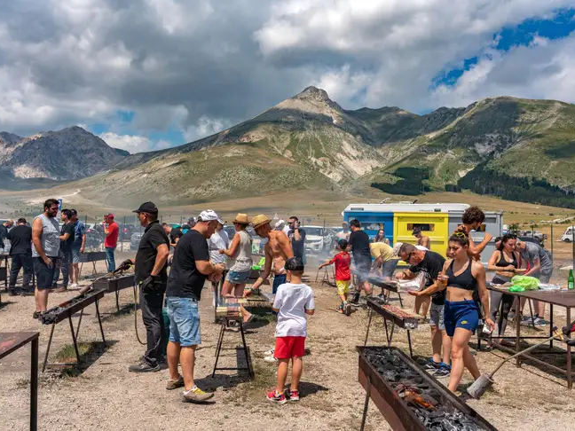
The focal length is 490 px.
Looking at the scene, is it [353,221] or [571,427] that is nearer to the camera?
[571,427]

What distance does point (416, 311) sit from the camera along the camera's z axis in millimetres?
9162

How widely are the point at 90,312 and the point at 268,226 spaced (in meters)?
5.16

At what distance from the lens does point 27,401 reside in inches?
214

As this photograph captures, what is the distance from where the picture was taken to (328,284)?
51.5ft

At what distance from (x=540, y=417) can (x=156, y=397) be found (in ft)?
13.9

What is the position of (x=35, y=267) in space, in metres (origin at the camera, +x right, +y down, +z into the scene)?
(-4.49, 0.93, 8.77)

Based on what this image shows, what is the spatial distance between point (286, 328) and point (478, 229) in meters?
2.94

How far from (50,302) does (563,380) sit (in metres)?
10.3

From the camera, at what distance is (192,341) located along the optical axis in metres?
5.39

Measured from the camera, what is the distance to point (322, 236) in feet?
88.3

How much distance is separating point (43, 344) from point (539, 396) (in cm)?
717

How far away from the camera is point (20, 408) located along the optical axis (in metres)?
5.25

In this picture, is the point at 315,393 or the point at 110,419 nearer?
the point at 110,419

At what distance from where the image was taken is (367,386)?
4.37 meters

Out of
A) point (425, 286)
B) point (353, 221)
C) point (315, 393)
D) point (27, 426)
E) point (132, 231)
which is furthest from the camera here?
point (132, 231)

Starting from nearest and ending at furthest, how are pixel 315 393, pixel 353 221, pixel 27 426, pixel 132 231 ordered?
pixel 27 426 → pixel 315 393 → pixel 353 221 → pixel 132 231

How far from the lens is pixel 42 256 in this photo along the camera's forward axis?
838cm

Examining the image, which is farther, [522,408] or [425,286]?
[425,286]

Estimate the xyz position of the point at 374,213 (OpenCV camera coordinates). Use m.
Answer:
(3.43, -0.08, 19.63)

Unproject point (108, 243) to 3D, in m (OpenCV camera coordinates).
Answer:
(-4.97, 0.78, 13.69)

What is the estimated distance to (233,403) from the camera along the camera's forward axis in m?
5.51

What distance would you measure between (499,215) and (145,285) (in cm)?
1761
